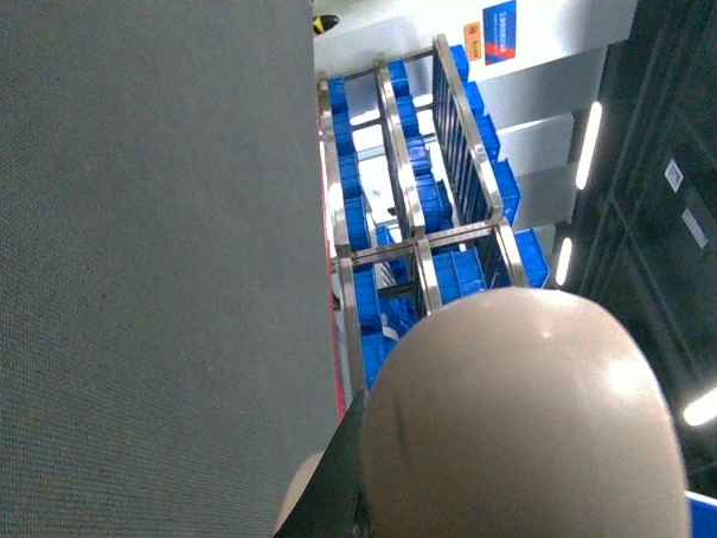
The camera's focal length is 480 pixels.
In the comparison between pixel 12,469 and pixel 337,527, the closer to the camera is pixel 337,527.
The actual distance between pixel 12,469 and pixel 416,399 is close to 0.196 meters.
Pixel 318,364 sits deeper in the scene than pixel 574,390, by 0.584 meters.
